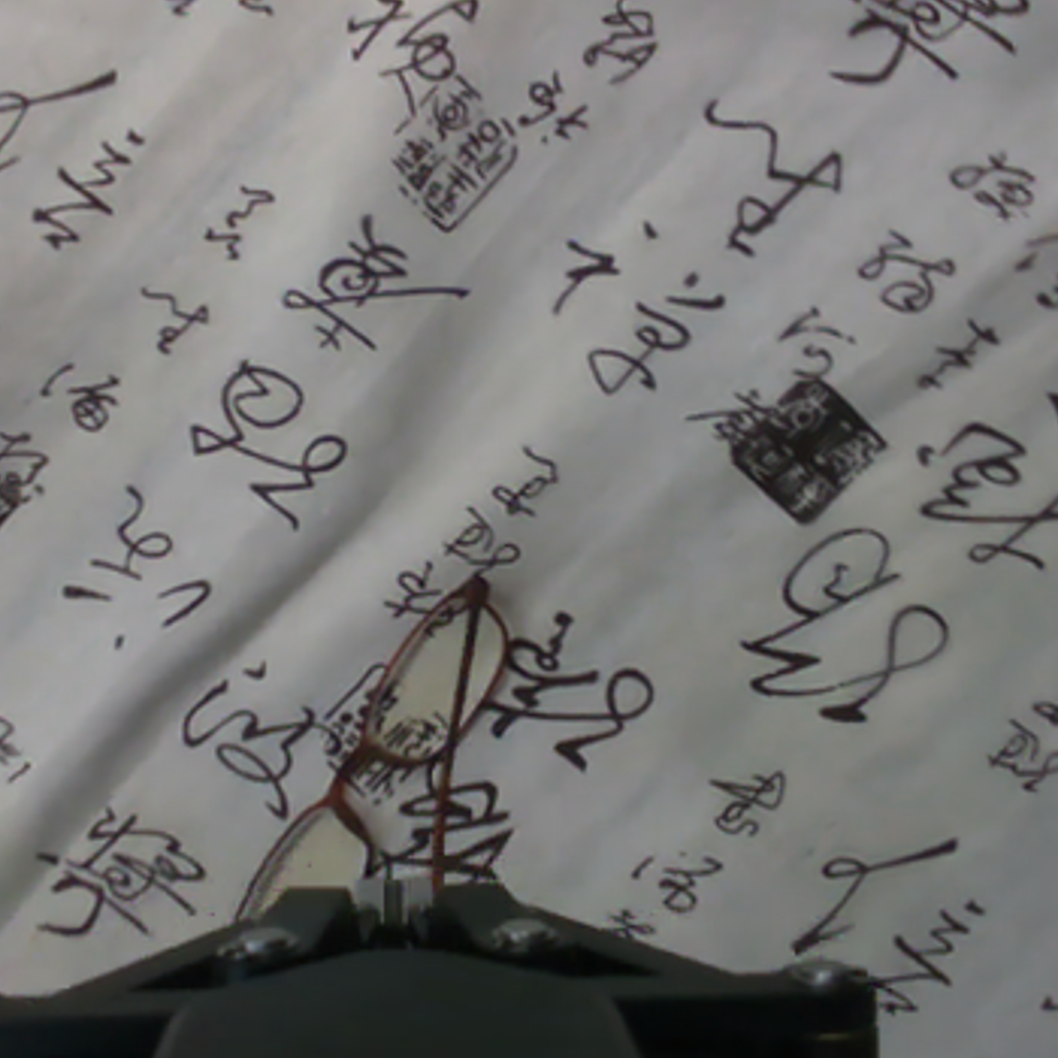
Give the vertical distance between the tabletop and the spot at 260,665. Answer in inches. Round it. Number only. 0
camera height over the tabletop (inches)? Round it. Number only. 14
